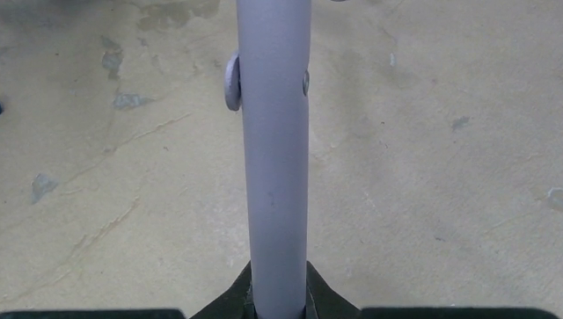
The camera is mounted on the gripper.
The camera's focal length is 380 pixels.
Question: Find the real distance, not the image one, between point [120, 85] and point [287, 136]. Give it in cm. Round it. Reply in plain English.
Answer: Point [120, 85] and point [287, 136] sit about 21 centimetres from each other.

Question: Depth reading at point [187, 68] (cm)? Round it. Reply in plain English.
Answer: The depth of point [187, 68] is 24 centimetres.

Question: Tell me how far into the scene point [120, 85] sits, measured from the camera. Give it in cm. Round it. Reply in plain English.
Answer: Relative to the camera, point [120, 85] sits at a depth of 24 centimetres.

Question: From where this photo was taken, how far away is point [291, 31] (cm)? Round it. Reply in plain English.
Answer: In this image, the depth of point [291, 31] is roughly 6 centimetres.

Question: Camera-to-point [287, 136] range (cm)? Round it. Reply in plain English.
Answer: Point [287, 136] is at a depth of 7 centimetres.

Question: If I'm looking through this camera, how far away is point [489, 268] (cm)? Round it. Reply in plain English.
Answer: Point [489, 268] sits 16 centimetres from the camera.

